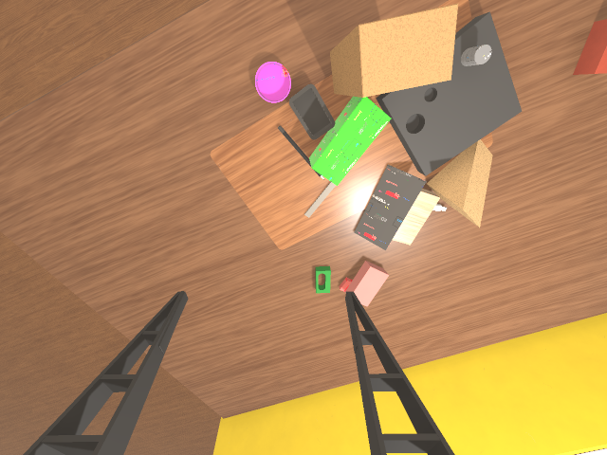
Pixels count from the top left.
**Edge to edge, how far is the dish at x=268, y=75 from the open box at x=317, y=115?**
0.006 meters

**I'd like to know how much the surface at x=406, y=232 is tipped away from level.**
0°

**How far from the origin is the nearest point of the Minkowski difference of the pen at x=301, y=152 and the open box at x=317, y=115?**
0.027 meters

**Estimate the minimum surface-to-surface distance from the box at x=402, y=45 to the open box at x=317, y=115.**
0.022 meters

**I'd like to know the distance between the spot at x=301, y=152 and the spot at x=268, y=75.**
0.129 meters

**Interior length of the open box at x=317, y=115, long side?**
0.064 meters

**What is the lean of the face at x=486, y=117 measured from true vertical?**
90°

